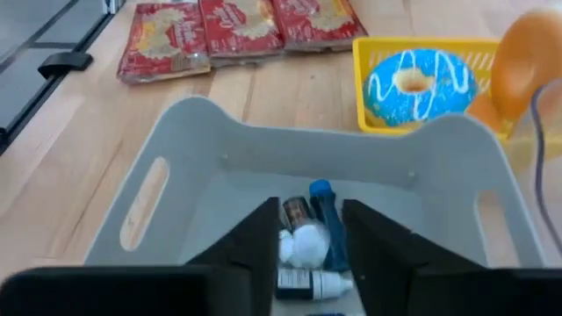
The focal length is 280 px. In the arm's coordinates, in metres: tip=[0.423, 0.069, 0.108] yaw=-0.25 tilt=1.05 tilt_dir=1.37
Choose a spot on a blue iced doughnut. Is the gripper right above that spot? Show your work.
Blue iced doughnut: pixel (418, 86)
Spot straight below the gripper: (310, 274)
Error right in the image ≈ 0.088 m
Error up in the image ≈ 0.124 m
Image right, in the arm's axes = (cos(yaw), sin(yaw)) = (cos(-0.25), sin(-0.25)) = (0.969, -0.247)
Image up, in the arm's axes = (-sin(yaw), cos(yaw)) = (0.247, 0.969)
Move = error right × image right + error up × image up = 0.088 × (0.969, -0.247) + 0.124 × (0.247, 0.969) = (0.116, 0.098) m
Goal = tip + move = (0.423, 0.069) + (0.116, 0.098) = (0.539, 0.167) m
Distance to move = √(0.116² + 0.098²) = 0.152 m
Lined up (within 0.02 m)? 0.152 ≥ 0.02, so no
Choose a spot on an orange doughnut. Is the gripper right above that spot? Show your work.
Orange doughnut: pixel (529, 60)
Spot straight below the gripper: (310, 274)
Error right in the image ≈ 0.154 m
Error up in the image ≈ 0.117 m
Image right, in the arm's axes = (cos(yaw), sin(yaw)) = (cos(-0.25), sin(-0.25)) = (0.969, -0.247)
Image up, in the arm's axes = (-sin(yaw), cos(yaw)) = (0.247, 0.969)
Move = error right × image right + error up × image up = 0.154 × (0.969, -0.247) + 0.117 × (0.247, 0.969) = (0.178, 0.075) m
Goal = tip + move = (0.423, 0.069) + (0.178, 0.075) = (0.601, 0.144) m
Distance to move = √(0.178² + 0.075²) = 0.193 m
Lined up (within 0.02 m)? 0.193 ≥ 0.02, so no
